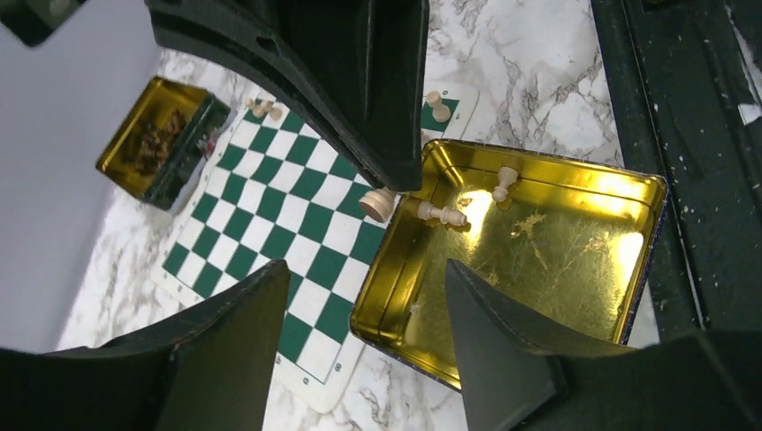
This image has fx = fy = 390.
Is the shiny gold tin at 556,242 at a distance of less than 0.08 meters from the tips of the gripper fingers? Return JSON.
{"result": false}

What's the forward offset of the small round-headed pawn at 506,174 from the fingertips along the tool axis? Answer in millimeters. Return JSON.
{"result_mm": 148}

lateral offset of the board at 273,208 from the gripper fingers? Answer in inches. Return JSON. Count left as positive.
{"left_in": 4.6}

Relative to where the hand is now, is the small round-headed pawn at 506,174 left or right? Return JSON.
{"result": "right"}

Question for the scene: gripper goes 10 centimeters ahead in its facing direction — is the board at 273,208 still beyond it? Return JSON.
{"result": true}

